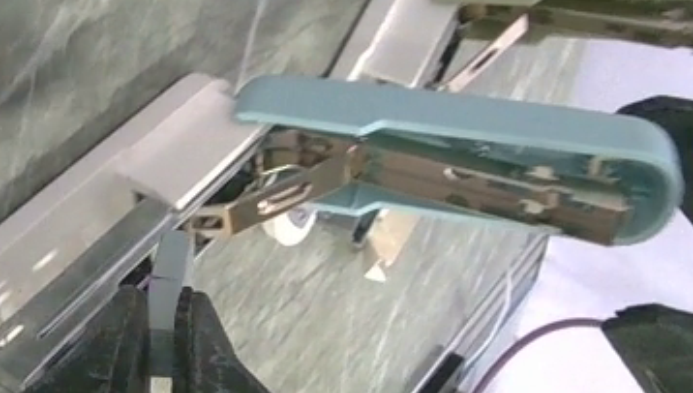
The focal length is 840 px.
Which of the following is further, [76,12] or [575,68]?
[575,68]

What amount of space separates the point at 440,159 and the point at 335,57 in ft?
0.312

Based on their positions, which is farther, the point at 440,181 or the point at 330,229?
the point at 330,229

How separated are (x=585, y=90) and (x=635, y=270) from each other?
169 mm

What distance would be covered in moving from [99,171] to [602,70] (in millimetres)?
560

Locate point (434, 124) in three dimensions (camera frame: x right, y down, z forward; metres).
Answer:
(0.019, -0.016, 0.198)

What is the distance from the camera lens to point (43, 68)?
168 millimetres

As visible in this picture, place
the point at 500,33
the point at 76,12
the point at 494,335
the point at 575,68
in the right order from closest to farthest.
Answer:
the point at 76,12 < the point at 500,33 < the point at 575,68 < the point at 494,335

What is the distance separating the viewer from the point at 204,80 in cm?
21.0

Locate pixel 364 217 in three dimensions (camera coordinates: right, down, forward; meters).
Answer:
(0.006, 0.009, 0.353)

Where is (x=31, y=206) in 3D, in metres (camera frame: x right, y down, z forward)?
(-0.069, 0.002, 0.176)

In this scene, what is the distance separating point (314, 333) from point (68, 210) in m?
0.208

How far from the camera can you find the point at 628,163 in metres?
0.199

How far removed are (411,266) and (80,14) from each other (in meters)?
0.308

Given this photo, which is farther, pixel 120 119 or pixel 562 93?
pixel 562 93

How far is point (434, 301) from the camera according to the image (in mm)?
532

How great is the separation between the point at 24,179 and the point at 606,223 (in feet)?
0.427

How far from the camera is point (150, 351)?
106 millimetres

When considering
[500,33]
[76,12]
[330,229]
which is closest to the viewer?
[76,12]

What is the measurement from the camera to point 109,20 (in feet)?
0.595

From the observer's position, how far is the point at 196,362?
10.2 centimetres

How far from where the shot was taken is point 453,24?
0.950 ft

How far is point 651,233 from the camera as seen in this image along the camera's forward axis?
0.202 m
